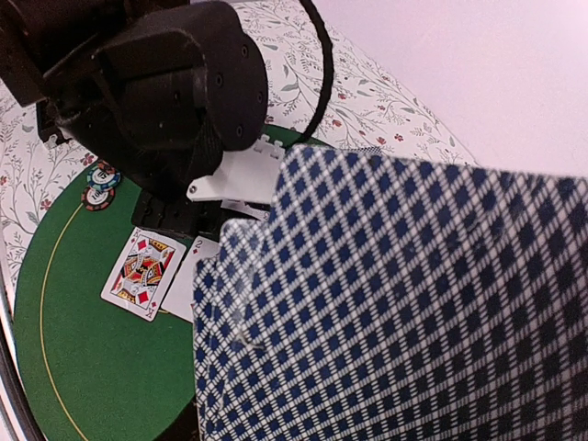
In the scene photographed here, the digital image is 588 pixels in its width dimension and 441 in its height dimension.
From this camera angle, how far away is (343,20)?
0.608m

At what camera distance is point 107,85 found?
0.376 ft

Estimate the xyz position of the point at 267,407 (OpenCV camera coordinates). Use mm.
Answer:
(-6, 37, 54)

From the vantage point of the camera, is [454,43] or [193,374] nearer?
[193,374]

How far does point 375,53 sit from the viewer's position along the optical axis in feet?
1.931

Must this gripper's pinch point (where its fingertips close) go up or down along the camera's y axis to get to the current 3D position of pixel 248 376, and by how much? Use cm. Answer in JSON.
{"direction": "up", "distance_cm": 2.1}

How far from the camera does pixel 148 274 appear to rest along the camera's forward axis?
0.275 metres

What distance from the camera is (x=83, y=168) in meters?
0.314

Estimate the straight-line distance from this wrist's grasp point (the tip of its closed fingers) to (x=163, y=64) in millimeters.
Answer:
126

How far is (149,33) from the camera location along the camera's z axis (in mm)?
97

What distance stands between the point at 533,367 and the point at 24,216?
16.41 inches

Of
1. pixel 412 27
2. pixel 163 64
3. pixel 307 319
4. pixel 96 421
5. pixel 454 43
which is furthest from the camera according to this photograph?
pixel 412 27

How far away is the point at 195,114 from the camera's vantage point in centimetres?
11.4

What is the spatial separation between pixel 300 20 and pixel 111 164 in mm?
625

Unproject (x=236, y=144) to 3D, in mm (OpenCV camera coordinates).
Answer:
(-27, -33, 136)

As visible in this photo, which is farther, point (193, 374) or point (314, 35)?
point (314, 35)

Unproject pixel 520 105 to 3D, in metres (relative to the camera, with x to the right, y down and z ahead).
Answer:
(0.368, -0.186, 0.397)

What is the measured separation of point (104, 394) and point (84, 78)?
25.2 centimetres

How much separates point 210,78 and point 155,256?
226mm

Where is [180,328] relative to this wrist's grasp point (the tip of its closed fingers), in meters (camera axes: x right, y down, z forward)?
(-0.107, 0.048, 0.168)

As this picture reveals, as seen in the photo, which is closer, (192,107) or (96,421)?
(192,107)

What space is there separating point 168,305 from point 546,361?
28.9cm

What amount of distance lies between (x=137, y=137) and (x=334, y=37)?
0.620 meters

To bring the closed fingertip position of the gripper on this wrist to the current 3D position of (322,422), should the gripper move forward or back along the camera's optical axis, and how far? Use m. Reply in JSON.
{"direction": "back", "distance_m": 0.043}

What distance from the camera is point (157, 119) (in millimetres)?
121

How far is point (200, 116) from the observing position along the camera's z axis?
116mm

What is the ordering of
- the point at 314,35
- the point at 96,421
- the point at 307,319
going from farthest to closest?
the point at 314,35 > the point at 96,421 > the point at 307,319
